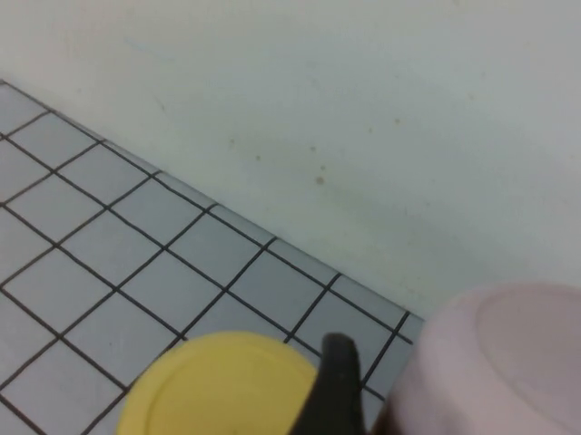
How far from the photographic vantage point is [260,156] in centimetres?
32.2

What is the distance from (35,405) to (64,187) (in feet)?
0.487

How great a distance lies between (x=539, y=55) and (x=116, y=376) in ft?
0.832

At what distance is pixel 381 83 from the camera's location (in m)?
0.242

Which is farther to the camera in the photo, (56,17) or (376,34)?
(56,17)

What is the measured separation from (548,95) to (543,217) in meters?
0.059

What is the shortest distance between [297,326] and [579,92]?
20.5cm

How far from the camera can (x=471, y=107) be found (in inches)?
8.98

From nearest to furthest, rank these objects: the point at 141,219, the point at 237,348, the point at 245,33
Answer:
the point at 237,348 < the point at 245,33 < the point at 141,219

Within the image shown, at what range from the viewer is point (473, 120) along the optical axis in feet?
0.759

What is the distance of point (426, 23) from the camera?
0.702ft

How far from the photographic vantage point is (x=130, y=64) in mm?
327

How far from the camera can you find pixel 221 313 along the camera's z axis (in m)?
0.339

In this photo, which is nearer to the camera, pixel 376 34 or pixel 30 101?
pixel 376 34

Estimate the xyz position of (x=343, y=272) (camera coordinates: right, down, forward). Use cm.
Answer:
(4.0, 3.2, 36.2)

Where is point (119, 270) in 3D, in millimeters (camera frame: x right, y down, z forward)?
(-101, 29, 340)

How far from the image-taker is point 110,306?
32.4cm

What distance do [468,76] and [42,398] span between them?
10.14 inches

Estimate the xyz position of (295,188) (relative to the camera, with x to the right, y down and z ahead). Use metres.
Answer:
(0.007, -0.021, 0.326)

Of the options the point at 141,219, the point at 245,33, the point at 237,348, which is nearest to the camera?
the point at 237,348

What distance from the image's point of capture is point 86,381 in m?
0.295

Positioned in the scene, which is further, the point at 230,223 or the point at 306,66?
the point at 230,223
